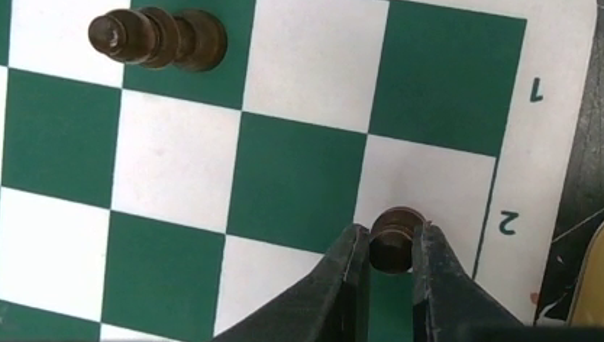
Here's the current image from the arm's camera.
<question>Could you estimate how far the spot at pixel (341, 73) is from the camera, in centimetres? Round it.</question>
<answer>17 cm or so.</answer>
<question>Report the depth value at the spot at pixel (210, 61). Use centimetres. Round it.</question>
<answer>The camera is 18 cm from the spot at pixel (210, 61).</answer>
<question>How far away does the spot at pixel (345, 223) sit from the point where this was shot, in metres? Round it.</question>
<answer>0.18 m from the camera.</answer>
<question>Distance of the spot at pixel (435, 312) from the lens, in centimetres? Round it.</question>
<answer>About 9 cm.</answer>
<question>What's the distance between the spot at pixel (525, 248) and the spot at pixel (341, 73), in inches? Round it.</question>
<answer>~3 in</answer>
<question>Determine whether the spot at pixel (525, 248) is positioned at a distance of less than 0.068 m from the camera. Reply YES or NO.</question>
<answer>NO</answer>
